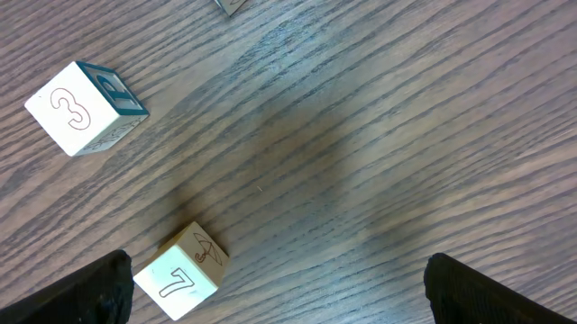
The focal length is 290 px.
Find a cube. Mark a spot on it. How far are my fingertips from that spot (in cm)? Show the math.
Where the fingertips would meet: at (285, 268), depth ≈ 9.5 cm
Cube: at (87, 109), depth ≈ 12.3 cm
Forward = object depth - fingertip depth = 12.3 - 9.5 = 2.8 cm
Right of the fingertips ≈ -8.4 cm
Down from the fingertips ≈ -5.7 cm
Total distance = √(forward² + right² + down²) = √(2.8² + (-8.4)² + (-5.7)²) = 10.5 cm
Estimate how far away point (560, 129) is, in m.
0.15
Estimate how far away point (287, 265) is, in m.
0.17
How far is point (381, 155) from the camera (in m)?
0.16
